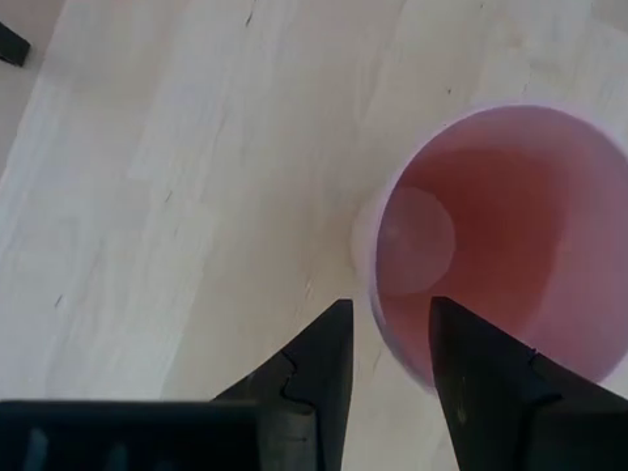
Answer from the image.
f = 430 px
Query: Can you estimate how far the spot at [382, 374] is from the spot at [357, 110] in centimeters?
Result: 13.4 cm
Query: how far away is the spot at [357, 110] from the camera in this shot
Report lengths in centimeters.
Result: 20.7 cm
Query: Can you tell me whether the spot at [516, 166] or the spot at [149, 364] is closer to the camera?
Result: the spot at [516, 166]
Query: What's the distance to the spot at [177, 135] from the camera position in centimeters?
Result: 20.0 cm
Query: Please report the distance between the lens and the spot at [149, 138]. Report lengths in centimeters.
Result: 19.8 cm
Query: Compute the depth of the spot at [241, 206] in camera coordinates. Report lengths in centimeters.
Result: 20.4 cm
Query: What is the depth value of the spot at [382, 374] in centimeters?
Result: 21.6 cm
